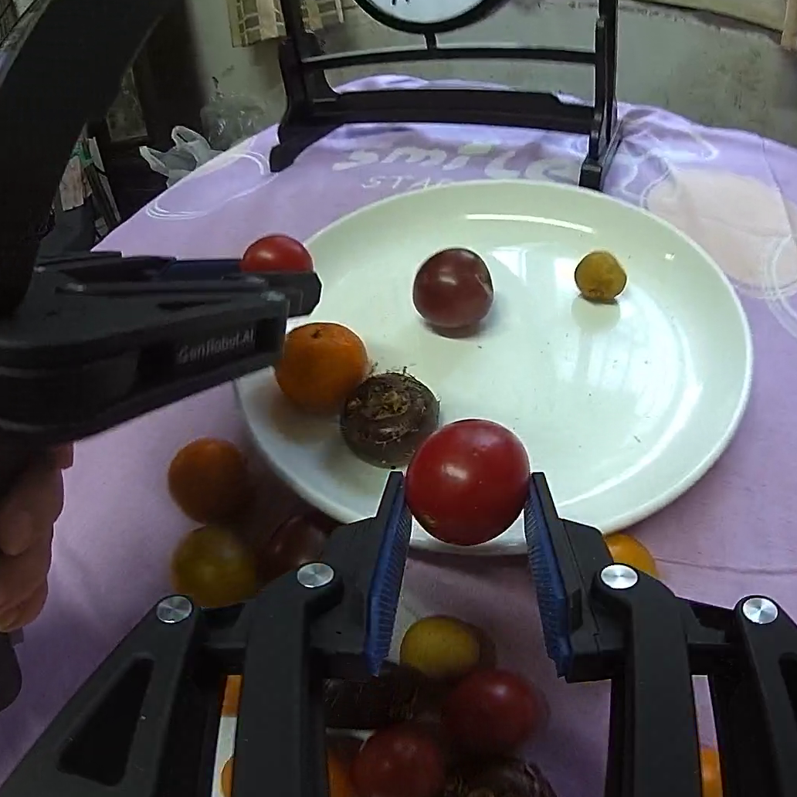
is the red tomato @ (493, 710) down or up from the dark red round fruit @ (467, 479) in the frame Answer: down
Is the dark red round fruit @ (467, 479) thinner than 7cm in width? (Y/N) Answer: Y
How does the white oval plate @ (622, 399) compare with the red tomato @ (493, 710) in distance from the camera? Answer closer or farther. Answer: farther
If the dark red round fruit @ (467, 479) were pushed to the white oval plate @ (622, 399), would it move closer to the viewer or farther from the viewer? Answer: farther
Ignoring horizontal offset, is the red tomato @ (493, 710) down or up from the white oval plate @ (622, 399) in the frame? Answer: down
